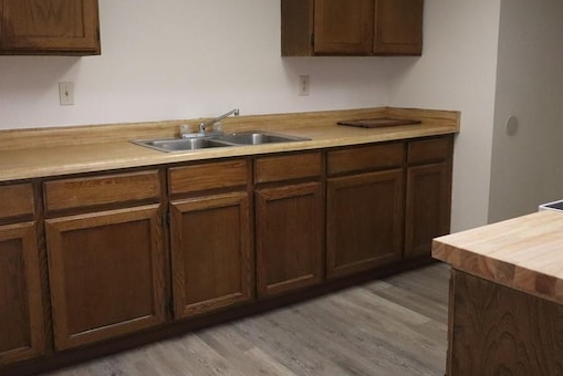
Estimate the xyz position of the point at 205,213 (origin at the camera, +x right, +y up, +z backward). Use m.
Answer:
(-0.35, -0.12, -2.62)

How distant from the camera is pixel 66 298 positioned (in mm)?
2333

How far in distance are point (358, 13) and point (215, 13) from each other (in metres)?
0.85

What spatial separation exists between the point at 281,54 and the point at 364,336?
1722 mm

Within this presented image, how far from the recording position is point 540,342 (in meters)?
1.14

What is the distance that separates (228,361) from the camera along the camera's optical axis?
2.47m

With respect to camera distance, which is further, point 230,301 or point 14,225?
point 230,301

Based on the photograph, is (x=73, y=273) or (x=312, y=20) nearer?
(x=73, y=273)

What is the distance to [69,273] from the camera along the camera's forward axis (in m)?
2.32

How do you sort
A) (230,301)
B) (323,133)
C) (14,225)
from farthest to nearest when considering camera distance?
(323,133)
(230,301)
(14,225)

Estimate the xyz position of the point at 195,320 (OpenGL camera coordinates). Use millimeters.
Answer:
(-407, -623, -2733)

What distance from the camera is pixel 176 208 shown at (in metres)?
2.52

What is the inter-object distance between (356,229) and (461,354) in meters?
1.90

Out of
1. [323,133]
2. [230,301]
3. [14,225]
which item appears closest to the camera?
[14,225]

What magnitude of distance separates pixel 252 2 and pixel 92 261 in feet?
5.74

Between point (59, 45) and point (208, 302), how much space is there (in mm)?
1316

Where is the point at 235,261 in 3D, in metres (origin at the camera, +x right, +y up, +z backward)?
(-0.22, -0.35, -2.75)

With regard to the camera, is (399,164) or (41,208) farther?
(399,164)

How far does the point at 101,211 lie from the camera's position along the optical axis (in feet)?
7.68

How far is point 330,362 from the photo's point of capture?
2.45m

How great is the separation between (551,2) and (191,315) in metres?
2.79

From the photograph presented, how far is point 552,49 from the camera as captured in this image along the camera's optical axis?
11.6ft

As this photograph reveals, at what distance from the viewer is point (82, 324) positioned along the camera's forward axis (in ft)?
7.83
